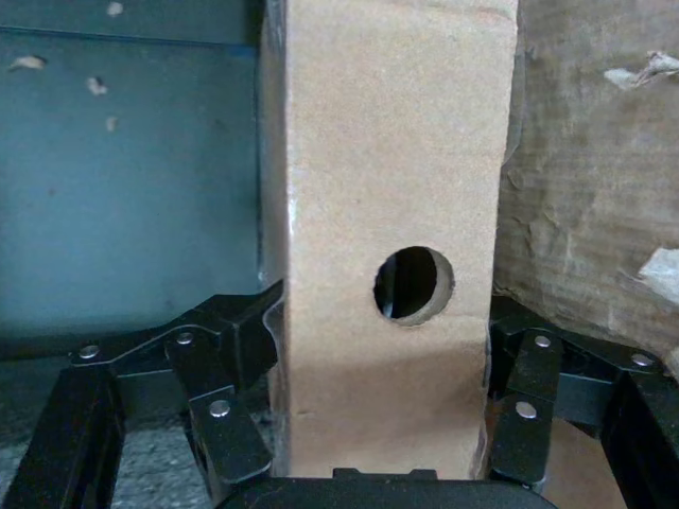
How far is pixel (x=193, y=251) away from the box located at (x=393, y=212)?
~19.4 centimeters
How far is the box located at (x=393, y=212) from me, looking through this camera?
~11.2 centimeters
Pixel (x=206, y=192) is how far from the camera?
~27.2 centimeters
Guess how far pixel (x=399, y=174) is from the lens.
~11.1 centimeters
